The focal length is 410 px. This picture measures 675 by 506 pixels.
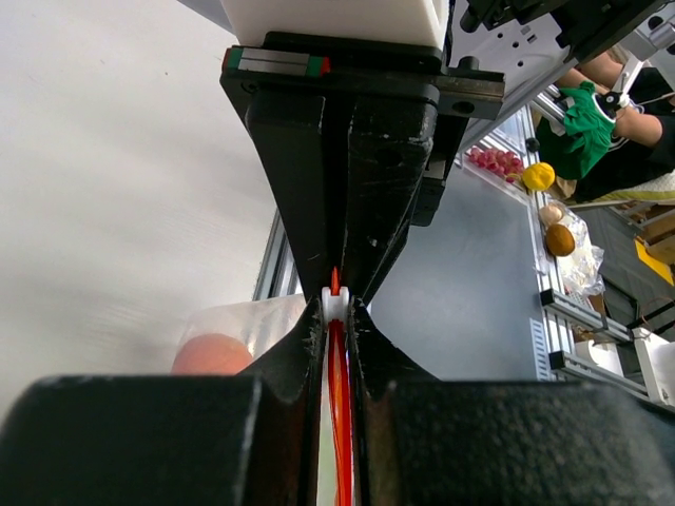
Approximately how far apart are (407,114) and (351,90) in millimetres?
17

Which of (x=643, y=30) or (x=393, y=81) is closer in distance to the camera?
(x=393, y=81)

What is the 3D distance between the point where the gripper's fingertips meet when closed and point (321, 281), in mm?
25

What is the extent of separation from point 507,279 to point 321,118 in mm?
708

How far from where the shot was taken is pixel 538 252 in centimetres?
85.0

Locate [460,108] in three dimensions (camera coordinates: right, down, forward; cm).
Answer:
(3.6, -4.4, 12.3)

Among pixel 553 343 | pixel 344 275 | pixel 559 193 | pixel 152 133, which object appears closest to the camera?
pixel 344 275

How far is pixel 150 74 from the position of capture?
515mm

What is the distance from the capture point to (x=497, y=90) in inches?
4.52

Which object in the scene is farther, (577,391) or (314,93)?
(314,93)

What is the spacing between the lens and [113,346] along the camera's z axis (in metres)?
0.369

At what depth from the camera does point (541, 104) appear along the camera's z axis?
1.218m

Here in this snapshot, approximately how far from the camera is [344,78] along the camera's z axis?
0.372 feet

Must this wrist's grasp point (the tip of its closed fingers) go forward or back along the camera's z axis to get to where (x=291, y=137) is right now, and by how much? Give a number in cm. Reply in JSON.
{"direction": "back", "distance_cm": 3.2}

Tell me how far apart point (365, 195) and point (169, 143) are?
43.1cm

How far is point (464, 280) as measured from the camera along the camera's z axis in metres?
0.677

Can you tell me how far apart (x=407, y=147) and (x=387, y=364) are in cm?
5.8

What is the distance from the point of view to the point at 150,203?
17.45 inches

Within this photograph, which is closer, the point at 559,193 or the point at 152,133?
the point at 152,133

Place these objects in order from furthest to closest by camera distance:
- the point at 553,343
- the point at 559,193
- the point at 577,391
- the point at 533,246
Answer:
the point at 559,193, the point at 533,246, the point at 553,343, the point at 577,391

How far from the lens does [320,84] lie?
112mm

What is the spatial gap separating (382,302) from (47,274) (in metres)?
0.377

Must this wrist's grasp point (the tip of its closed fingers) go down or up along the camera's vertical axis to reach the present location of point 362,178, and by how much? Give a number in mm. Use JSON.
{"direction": "up", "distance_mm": 41}

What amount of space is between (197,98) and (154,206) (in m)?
0.180

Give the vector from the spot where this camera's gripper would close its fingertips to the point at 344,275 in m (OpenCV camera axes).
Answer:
(0.003, -0.010, 0.010)

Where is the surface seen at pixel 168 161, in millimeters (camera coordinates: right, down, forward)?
(-201, -110, 477)

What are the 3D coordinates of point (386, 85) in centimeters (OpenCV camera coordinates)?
(1.2, -4.6, 11.2)
